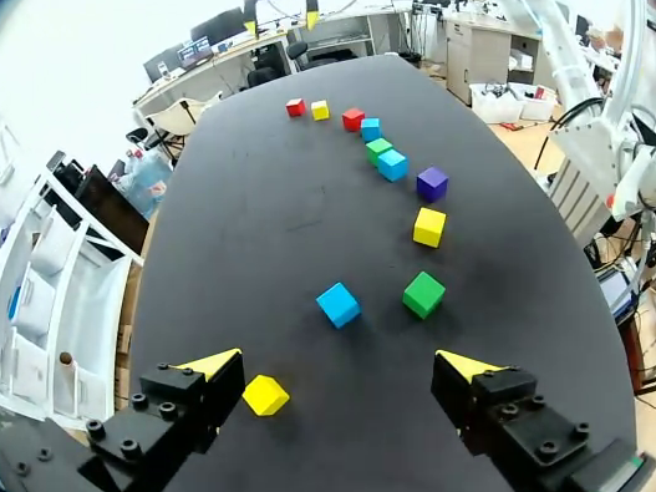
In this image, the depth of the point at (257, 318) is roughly 0.295 m.
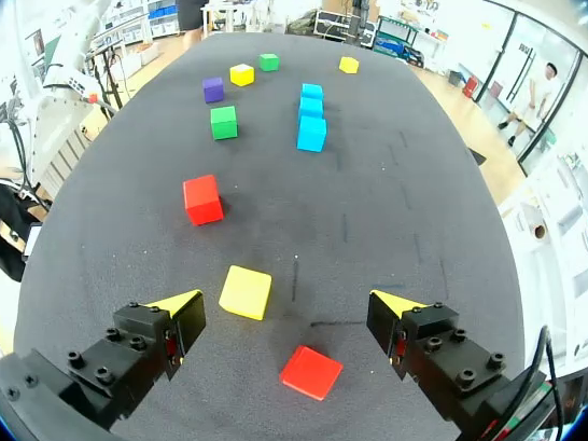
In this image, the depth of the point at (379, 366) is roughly 0.151 m.
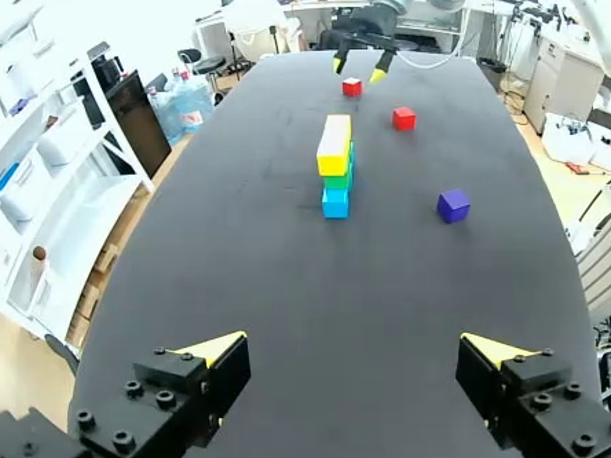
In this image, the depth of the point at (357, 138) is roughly 0.480 m.
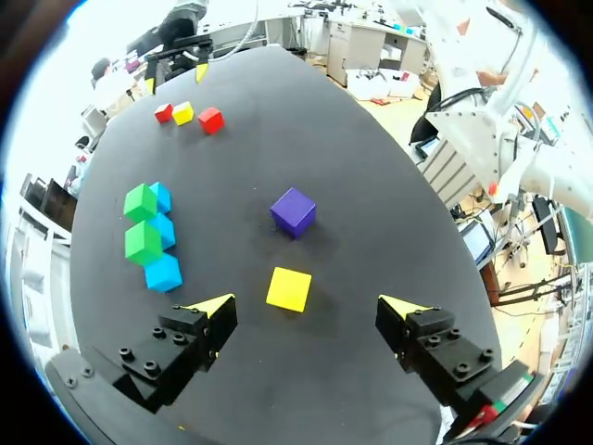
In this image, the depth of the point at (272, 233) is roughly 0.198 m.
